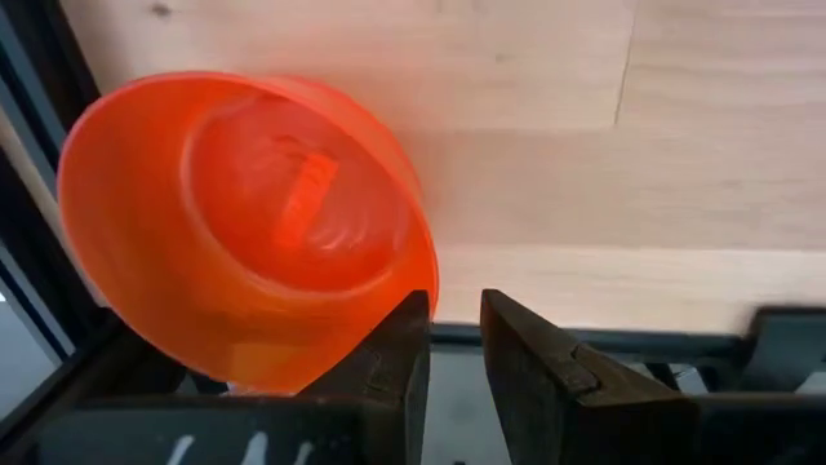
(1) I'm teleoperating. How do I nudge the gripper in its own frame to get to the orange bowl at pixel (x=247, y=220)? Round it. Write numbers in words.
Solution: Left eight centimetres; up zero centimetres; forward six centimetres.
